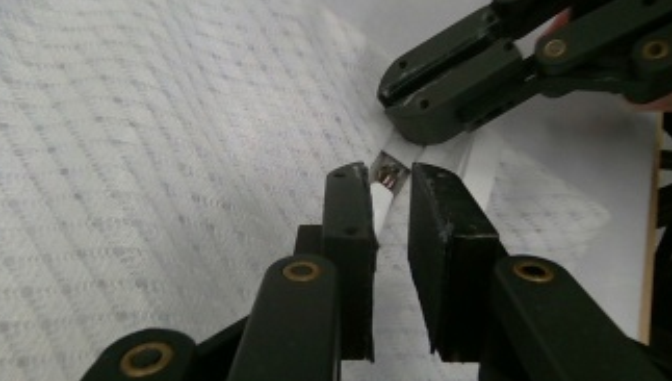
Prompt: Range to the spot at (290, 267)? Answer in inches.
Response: Approx. 2.8 in

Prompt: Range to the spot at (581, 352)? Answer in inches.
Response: Approx. 2.1 in

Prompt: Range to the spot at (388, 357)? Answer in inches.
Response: Approx. 4.7 in

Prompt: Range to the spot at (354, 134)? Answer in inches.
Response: Approx. 5.6 in

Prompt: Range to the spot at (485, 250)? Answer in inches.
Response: Approx. 2.9 in

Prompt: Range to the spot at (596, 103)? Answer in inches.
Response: Approx. 8.1 in

